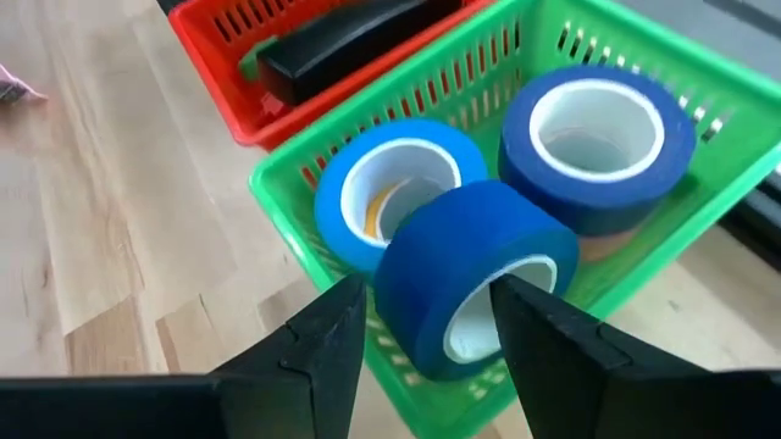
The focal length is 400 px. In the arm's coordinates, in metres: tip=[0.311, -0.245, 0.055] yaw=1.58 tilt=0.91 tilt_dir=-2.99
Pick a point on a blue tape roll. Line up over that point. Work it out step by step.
Blue tape roll: at (413, 148)
Spot straight below the gripper: (435, 287)
Offset right in the picture: about -0.006 m
Offset up in the picture: about 0.056 m
Picture right, in the arm's axes = (cos(yaw), sin(yaw)) = (cos(1.58), sin(1.58)) = (-0.009, 1.000)
Picture up, in the arm's axes = (-sin(yaw), cos(yaw)) = (-1.000, -0.009)
Move = offset right * picture right + offset up * picture up = -0.006 * (-0.009, 1.000) + 0.056 * (-1.000, -0.009) = (-0.056, -0.007) m
Goal = tip + move = (0.311, -0.245) + (-0.056, -0.007) = (0.255, -0.252) m
Length of the move = sqrt((-0.056)^2 + (-0.007)^2) = 0.056 m
Lined up before the move (within 0.02 m)? 0.056 >= 0.02, so no
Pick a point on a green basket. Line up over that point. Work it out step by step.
Green basket: at (457, 83)
Spot straight below the gripper: (435, 287)
Offset right in the picture: about 0.012 m
Offset up in the picture: about 0.104 m
Picture right, in the arm's axes = (cos(yaw), sin(yaw)) = (cos(1.58), sin(1.58)) = (-0.009, 1.000)
Picture up, in the arm's axes = (-sin(yaw), cos(yaw)) = (-1.000, -0.009)
Move = offset right * picture right + offset up * picture up = 0.012 * (-0.009, 1.000) + 0.104 * (-1.000, -0.009) = (-0.104, 0.011) m
Goal = tip + move = (0.311, -0.245) + (-0.104, 0.011) = (0.207, -0.234) m
Length of the move = sqrt((-0.104)^2 + 0.011^2) = 0.105 m
Lined up before the move (within 0.02 m)? 0.105 >= 0.02, so no
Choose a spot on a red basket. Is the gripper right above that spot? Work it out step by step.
Red basket: at (221, 26)
Spot straight below the gripper: (435, 287)
Offset right in the picture: about -0.110 m
Offset up in the picture: about 0.159 m
Picture right, in the arm's axes = (cos(yaw), sin(yaw)) = (cos(1.58), sin(1.58)) = (-0.009, 1.000)
Picture up, in the arm's axes = (-sin(yaw), cos(yaw)) = (-1.000, -0.009)
Move = offset right * picture right + offset up * picture up = -0.110 * (-0.009, 1.000) + 0.159 * (-1.000, -0.009) = (-0.158, -0.111) m
Goal = tip + move = (0.311, -0.245) + (-0.158, -0.111) = (0.153, -0.356) m
Length of the move = sqrt((-0.158)^2 + (-0.111)^2) = 0.193 m
Lined up (within 0.02 m)? 0.193 >= 0.02, so no
